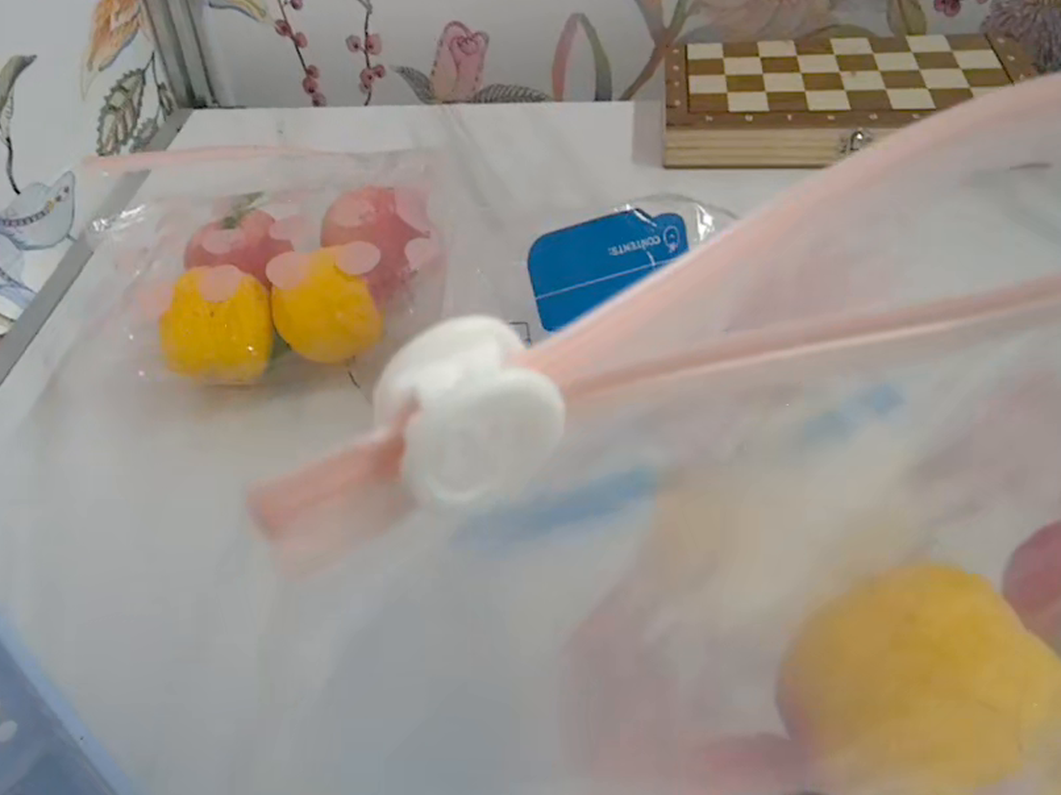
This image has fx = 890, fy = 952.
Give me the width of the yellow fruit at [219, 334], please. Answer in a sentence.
In reality, the yellow fruit at [219, 334] is 0.060 m wide.

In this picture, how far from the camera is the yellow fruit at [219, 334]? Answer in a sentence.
From the viewpoint of this photo, the yellow fruit at [219, 334] is 0.468 m away.

